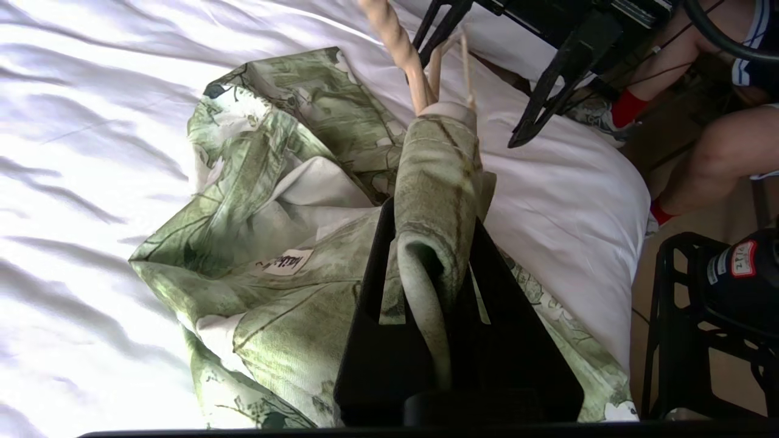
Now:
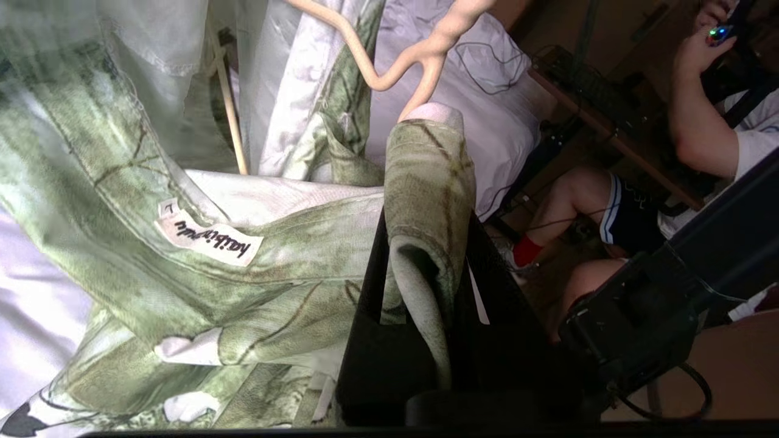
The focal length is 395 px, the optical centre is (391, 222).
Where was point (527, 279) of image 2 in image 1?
[627, 140]
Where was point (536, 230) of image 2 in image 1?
[642, 83]
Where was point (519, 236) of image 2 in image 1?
[618, 93]
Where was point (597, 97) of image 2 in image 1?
out of view
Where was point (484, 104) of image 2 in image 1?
out of view
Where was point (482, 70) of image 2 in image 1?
out of view
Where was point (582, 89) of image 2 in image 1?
out of view
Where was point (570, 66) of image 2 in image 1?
out of view
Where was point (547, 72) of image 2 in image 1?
out of view
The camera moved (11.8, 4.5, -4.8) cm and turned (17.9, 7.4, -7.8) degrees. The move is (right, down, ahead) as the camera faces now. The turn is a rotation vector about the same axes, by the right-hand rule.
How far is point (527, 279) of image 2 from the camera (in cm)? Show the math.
Match in image 1: (627, 140)
Lens distortion: small
With the camera's turn undone = (627, 140) rotated by (-17.9, -7.4, 7.8) degrees = (562, 293)
Disparity in x = 562 - 527 = 35 px
Pixels from centre = 562 - 391 = 171 px
Depth = (focal length * move right - pixels from centre * move ahead) / disparity = (395 * 11.8 - 171 * (-4.8)) / 35 = (4661 - (-820.8)) / 35 = 5481.8 / 35 = 156.6 cm
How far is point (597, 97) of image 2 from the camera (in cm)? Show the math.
Match in image 1: out of view, so can't triangulate
Depth ≈ 96.7 cm
